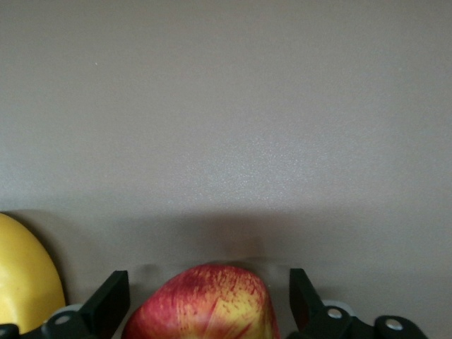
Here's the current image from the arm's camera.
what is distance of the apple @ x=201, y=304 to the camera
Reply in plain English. Depth: 11.4 centimetres.
